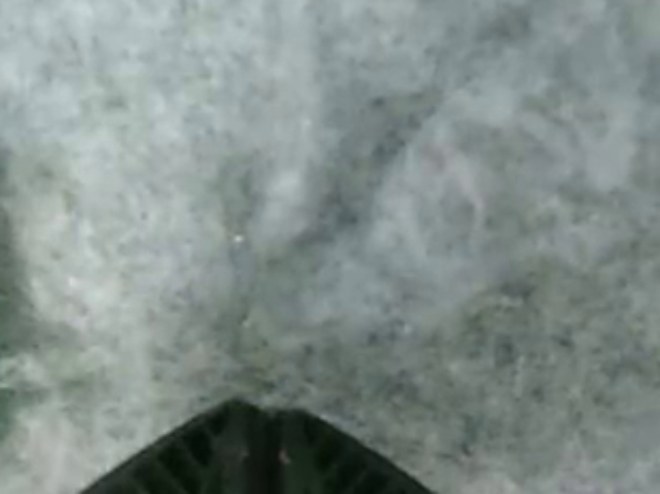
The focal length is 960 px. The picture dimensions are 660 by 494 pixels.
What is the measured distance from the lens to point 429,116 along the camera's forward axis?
10.7cm

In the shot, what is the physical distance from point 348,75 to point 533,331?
0.04 metres

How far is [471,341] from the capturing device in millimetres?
115

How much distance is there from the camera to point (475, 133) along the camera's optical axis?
0.11 m

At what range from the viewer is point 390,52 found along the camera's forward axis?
106 mm

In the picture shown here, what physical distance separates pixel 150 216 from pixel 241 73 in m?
0.02

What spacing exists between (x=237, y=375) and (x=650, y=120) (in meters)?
0.06

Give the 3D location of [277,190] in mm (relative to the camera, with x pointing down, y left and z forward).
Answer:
(-6, 6, 111)

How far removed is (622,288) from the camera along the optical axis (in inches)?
4.45

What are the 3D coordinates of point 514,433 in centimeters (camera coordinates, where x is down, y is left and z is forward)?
(2.3, -2.3, 11.8)

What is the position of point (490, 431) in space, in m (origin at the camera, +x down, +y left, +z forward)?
(0.023, -0.020, 0.118)

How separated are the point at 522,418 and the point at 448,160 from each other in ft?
0.11

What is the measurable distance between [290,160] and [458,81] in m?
0.02

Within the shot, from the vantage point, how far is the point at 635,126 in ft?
0.35

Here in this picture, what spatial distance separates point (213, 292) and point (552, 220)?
41 mm

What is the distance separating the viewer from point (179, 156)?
0.11 meters

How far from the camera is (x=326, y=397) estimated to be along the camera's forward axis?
117 mm

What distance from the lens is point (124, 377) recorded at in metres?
0.12
